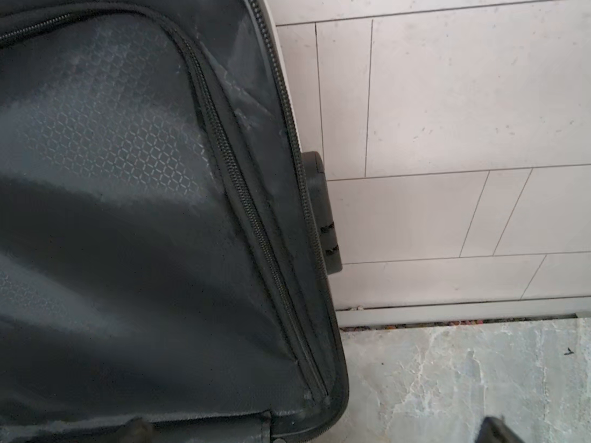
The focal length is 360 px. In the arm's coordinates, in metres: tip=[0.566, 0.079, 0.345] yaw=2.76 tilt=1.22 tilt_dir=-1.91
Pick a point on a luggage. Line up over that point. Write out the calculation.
Luggage: pixel (67, 266)
Spot straight below the gripper: below the image
Gap right in the image ≈ -0.164 m
Gap up in the image ≈ 0.123 m
Image right, in the arm's axes = (cos(yaw), sin(yaw)) = (cos(2.76), sin(2.76)) = (-0.928, 0.372)
Image up, in the arm's axes = (-sin(yaw), cos(yaw)) = (-0.372, -0.928)
Move = gap right × image right + gap up × image up = -0.164 × (-0.928, 0.372) + 0.123 × (-0.372, -0.928) = (0.106, -0.175) m
New position = tip + move = (0.566, 0.079) + (0.106, -0.175) = (0.672, -0.096) m
Length of the move = √(0.106² + (-0.175)²) = 0.205 m
Lined up to begin with (within 0.02 m)? 0.205 ≥ 0.02, so no
